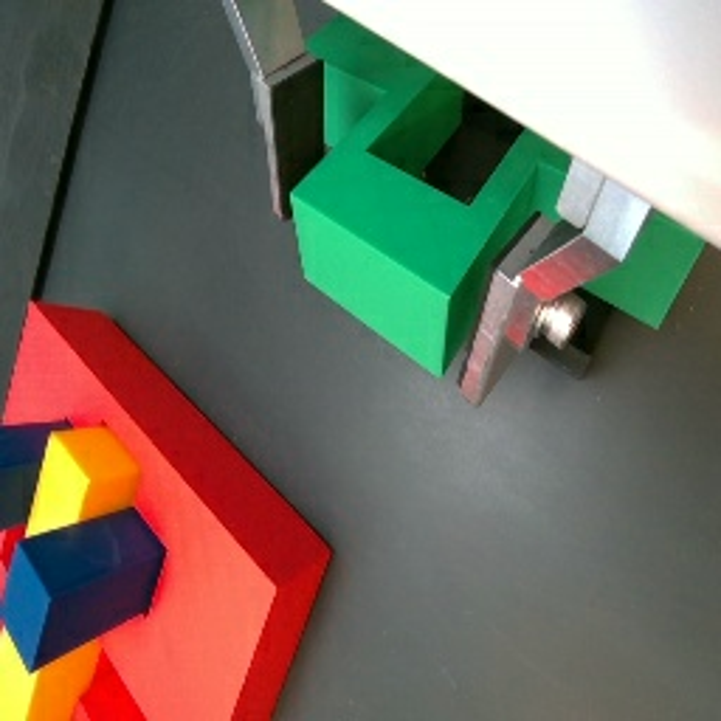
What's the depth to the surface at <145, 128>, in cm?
Approximately 32 cm
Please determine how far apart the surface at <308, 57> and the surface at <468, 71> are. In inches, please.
Approximately 4 in
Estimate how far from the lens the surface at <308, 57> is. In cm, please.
Approximately 15 cm
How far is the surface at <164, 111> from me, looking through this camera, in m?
Approximately 0.31 m
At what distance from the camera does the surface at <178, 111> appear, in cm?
Approximately 31 cm
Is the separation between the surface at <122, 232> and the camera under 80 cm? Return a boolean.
True
